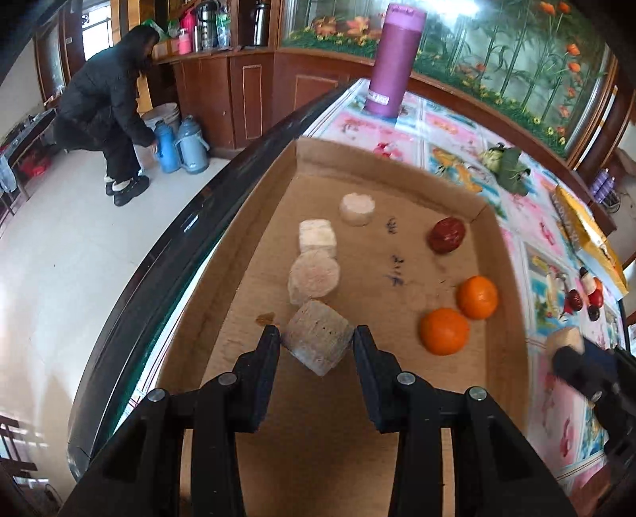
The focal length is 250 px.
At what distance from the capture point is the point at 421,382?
0.237 feet

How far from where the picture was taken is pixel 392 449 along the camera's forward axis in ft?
0.357

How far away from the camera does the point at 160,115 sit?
111.4 cm

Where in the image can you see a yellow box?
(588, 235)

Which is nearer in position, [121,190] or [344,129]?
[344,129]

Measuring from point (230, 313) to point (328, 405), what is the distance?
0.081 meters

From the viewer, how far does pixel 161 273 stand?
0.155 m

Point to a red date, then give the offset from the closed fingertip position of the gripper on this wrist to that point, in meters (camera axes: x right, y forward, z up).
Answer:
(446, 235), offset (0.103, 0.043, 0.061)

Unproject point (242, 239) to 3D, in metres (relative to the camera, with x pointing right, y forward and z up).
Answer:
(-0.048, 0.153, 0.019)

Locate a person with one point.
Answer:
[107, 107]

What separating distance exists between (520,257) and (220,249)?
30.3 cm

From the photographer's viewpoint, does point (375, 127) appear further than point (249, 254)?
Yes

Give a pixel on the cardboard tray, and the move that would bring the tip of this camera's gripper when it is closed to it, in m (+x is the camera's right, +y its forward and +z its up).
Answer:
(357, 417), offset (0.024, -0.012, -0.050)

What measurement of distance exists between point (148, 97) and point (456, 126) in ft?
6.264

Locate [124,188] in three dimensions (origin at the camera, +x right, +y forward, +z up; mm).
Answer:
(-1170, 1088, 481)

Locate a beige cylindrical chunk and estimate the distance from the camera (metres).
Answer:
(318,348), 0.111 metres

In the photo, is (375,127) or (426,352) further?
(375,127)

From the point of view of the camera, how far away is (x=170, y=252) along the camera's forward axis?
0.165 metres

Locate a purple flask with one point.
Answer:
(392, 59)

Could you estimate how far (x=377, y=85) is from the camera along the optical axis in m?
0.306

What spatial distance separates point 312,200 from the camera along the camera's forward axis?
8.07 inches

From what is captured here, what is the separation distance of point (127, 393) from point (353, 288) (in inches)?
6.77

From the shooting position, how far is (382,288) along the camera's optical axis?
16.5 cm
